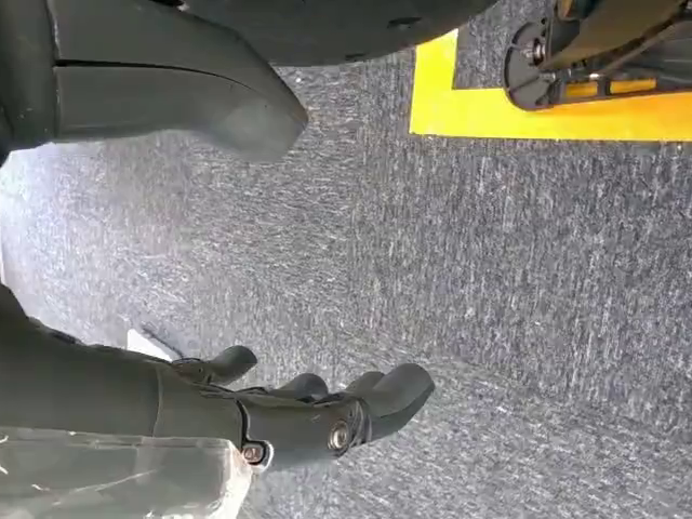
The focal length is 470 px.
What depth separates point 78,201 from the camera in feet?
3.600

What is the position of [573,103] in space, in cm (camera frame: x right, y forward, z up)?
(19.4, 42.0, 13.4)

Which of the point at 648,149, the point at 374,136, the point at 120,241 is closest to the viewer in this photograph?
the point at 648,149

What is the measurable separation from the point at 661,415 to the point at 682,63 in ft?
0.955

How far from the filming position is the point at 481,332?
51.7cm

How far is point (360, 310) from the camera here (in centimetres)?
61.4

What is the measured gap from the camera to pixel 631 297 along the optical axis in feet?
1.410

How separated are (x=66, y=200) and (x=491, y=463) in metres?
1.140

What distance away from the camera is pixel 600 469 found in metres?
0.467

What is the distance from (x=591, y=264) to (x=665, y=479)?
0.655 feet

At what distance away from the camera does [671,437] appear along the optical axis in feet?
1.405

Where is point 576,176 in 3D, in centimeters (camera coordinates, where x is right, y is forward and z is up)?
(20.7, 44.2, 7.5)

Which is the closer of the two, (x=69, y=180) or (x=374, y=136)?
(x=374, y=136)

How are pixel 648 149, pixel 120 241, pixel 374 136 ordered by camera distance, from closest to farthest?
pixel 648 149 < pixel 374 136 < pixel 120 241

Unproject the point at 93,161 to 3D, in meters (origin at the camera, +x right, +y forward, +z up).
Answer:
(-0.577, 1.017, 0.224)

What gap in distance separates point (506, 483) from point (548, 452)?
67 millimetres

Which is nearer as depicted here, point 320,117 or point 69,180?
point 320,117

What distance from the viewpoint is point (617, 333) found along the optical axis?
1.443 ft

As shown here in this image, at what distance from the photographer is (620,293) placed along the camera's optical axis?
0.434 metres

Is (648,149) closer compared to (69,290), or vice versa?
(648,149)

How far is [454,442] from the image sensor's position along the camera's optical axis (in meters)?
0.558

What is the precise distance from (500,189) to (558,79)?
11.1cm

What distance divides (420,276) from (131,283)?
0.711m
